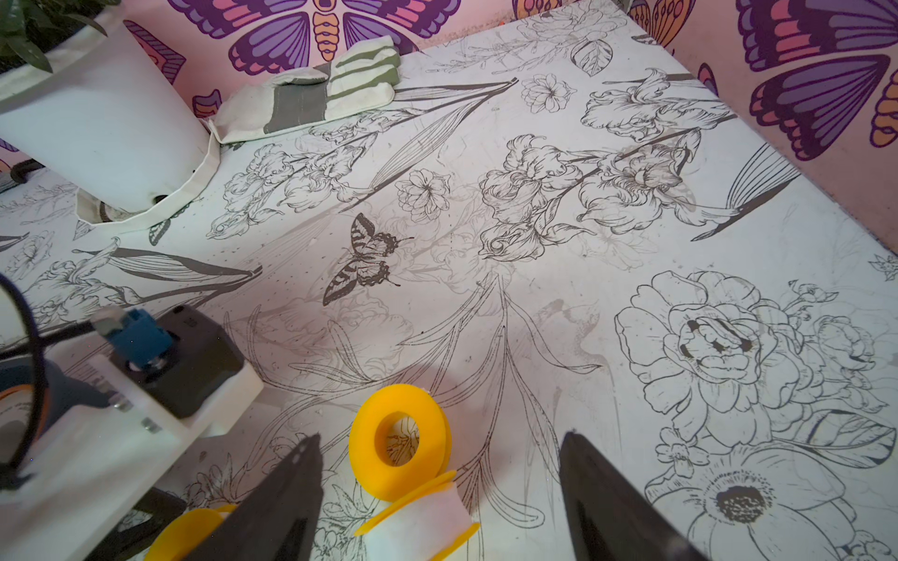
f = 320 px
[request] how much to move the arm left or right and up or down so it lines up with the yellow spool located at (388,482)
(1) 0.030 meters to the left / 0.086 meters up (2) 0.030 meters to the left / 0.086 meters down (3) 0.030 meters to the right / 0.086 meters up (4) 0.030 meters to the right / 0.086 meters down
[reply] 2
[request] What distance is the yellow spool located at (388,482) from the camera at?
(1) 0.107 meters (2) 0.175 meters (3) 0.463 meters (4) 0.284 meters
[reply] 2
